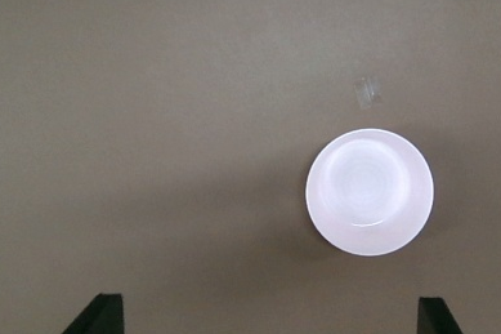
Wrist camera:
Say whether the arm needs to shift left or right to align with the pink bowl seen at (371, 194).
Right
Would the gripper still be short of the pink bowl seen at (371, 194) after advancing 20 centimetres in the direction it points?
Yes
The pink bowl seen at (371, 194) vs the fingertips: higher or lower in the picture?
Higher
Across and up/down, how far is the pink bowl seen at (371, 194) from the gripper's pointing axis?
Right by 7.8 centimetres; down by 4.5 centimetres
